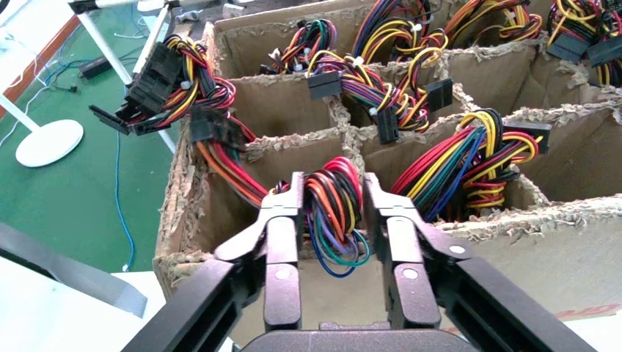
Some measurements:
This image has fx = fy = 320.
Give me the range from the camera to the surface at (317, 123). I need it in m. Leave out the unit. 0.307
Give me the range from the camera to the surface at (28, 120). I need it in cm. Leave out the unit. 195.7
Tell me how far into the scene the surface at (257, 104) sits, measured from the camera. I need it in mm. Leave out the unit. 291
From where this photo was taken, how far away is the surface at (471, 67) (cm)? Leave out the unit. 27.5
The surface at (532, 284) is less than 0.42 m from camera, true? yes
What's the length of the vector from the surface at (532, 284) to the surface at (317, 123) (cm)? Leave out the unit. 20.8
